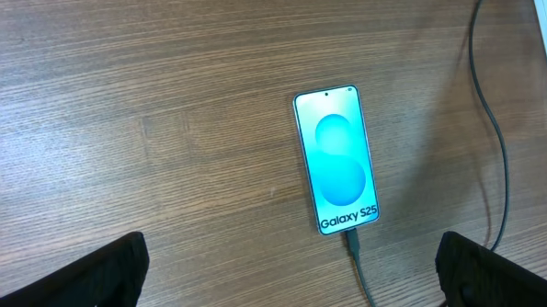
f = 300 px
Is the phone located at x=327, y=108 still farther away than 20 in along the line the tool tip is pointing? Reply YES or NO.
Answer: NO
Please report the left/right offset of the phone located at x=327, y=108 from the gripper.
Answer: right: 3.3 cm
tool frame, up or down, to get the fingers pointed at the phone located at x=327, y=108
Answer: down
